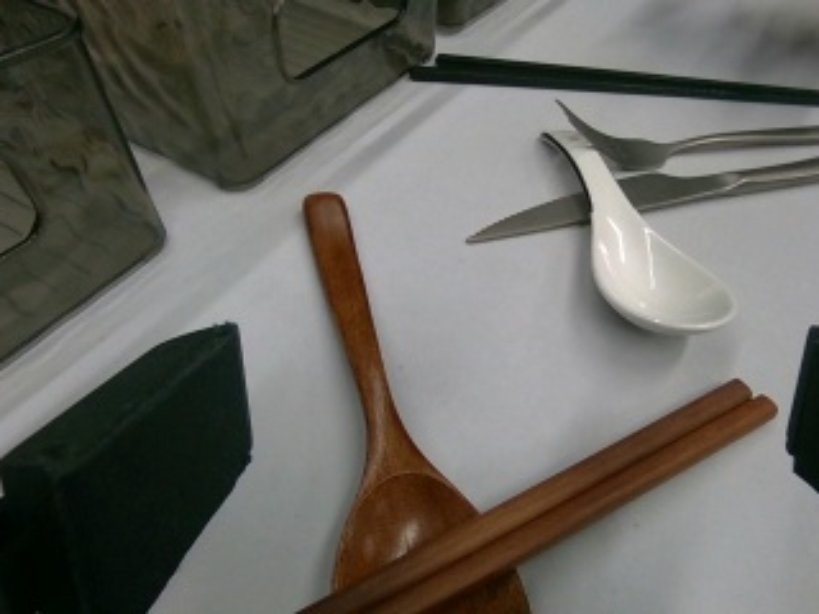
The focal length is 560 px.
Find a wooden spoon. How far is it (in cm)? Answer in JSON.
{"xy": [410, 505], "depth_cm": 13.8}
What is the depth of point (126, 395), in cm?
6.5
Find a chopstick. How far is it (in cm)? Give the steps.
Pixel: (482, 548)
Edge pixels: (528, 488), (556, 540)
Span in the image = √((556 − 528)² + (540 − 488)²) = 59 px
Actual span ≈ 1.4 cm
Distance = focal length × actual span ÷ span in the image = 560 × 1.4 ÷ 59 = 13.3 cm
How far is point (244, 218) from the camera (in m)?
0.21
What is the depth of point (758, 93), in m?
0.30
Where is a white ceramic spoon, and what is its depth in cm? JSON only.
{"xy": [653, 285], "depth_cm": 19.1}
